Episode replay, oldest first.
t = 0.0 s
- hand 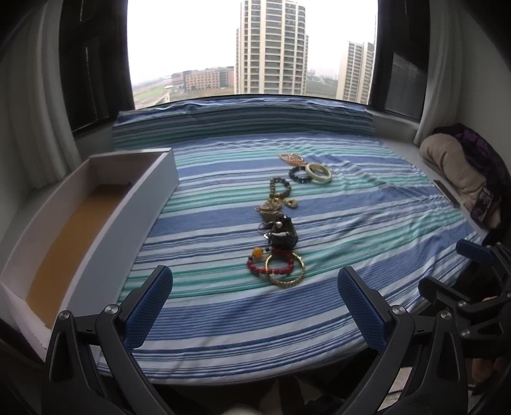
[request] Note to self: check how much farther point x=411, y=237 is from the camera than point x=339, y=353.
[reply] 14.5 cm
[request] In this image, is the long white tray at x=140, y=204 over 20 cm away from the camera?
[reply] yes
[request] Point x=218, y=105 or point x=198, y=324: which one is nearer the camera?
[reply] point x=198, y=324
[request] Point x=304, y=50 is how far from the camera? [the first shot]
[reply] 68.1 cm
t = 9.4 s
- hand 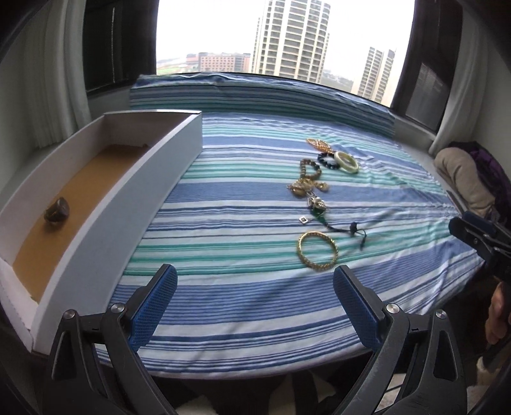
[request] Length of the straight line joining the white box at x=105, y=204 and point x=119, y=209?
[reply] 2.6 cm
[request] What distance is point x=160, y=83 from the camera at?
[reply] 56.3 cm
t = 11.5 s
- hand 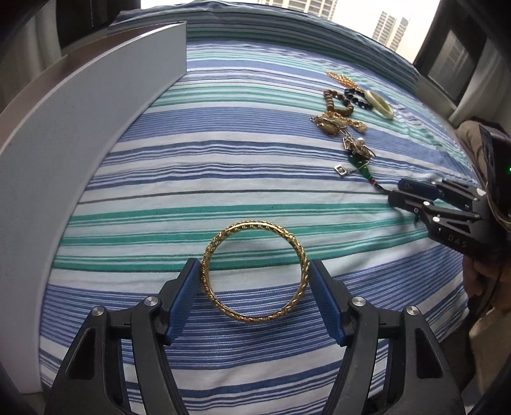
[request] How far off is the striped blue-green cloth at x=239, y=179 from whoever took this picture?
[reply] 16.4 cm
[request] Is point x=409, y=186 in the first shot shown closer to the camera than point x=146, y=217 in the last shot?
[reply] no
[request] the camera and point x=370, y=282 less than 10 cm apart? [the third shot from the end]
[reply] no
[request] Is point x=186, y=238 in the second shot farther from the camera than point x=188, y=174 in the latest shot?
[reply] yes
